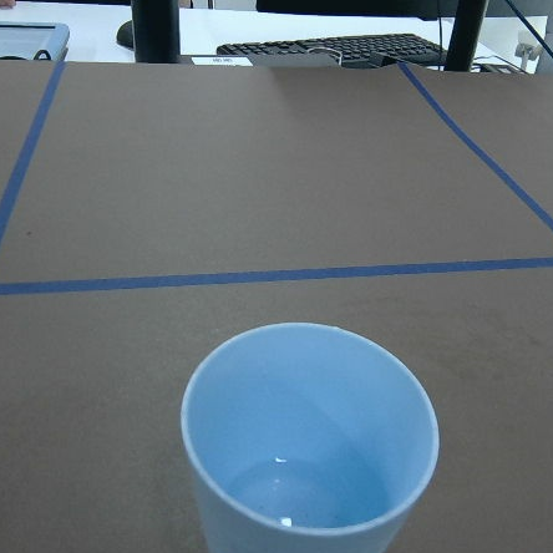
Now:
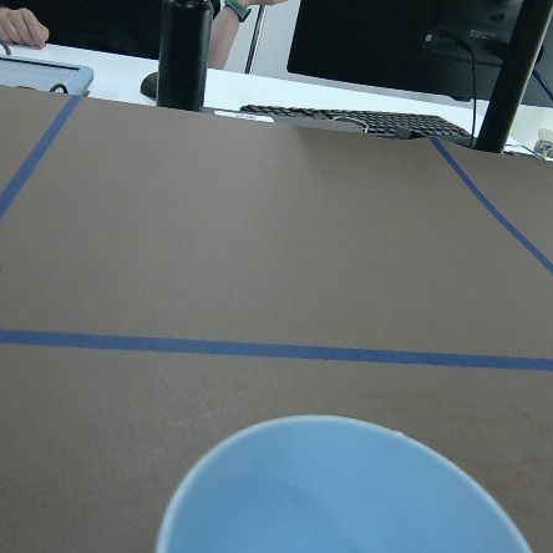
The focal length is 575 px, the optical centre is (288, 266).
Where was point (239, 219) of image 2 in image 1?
[226, 166]
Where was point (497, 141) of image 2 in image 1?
[464, 59]
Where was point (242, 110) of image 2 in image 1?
[218, 52]
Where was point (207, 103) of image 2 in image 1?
[184, 51]
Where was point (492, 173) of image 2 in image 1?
[457, 94]
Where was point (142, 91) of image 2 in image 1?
[118, 41]
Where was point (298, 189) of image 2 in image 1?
[276, 131]
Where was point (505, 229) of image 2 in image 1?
[466, 148]
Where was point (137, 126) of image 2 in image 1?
[122, 85]
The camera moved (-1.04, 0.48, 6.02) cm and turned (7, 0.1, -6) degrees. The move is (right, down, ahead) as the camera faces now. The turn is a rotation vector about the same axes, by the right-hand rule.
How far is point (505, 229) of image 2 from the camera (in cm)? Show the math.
Same point in image 1: (466, 148)
Lens distortion: small
With the camera's turn undone = (466, 148) rotated by (-7, -0.1, 6) degrees = (470, 238)
Disparity in x = 470 - 505 = -35 px
Pixels from centre = 470 - 288 = 182 px
Depth = (focal length × move right - pixels from centre × move ahead) / disparity = (575 × (-1.04) - 182 × 6.02) / (-35) = (-598 - 1095.64) / (-35) = -1693.64 / (-35) = 48.4 cm
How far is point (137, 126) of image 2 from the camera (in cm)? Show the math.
Same point in image 1: (122, 85)
Lens distortion: small
With the camera's turn undone = (122, 85) rotated by (-7, -0.1, 6) degrees = (142, 144)
Disparity in y = 144 - 126 = 18 px
Pixels from centre = 144 - 266 = -122 px
Depth = (focal length × move down - pixels from centre × move ahead) / disparity = (575 × 0.48 - (-122) × 6.02) / 18 = (276 - (-734.44)) / 18 = 1010.44 / 18 = 56.1 cm
